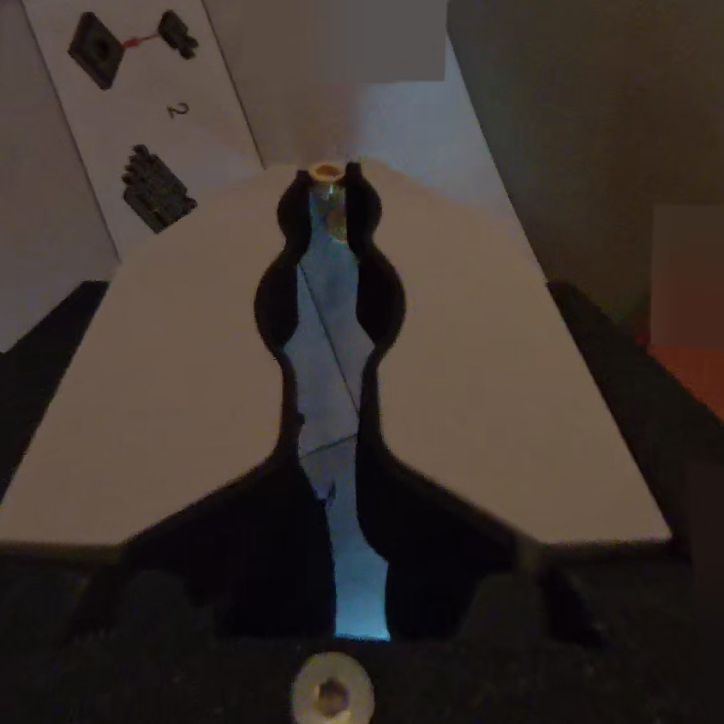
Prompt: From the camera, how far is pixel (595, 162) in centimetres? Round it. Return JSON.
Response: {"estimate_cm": 15}

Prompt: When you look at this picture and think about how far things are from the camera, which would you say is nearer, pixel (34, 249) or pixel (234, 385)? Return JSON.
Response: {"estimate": "pixel (234, 385)"}

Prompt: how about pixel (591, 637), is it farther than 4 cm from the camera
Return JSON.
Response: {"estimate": true}

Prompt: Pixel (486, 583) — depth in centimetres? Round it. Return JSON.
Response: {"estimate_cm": 7}

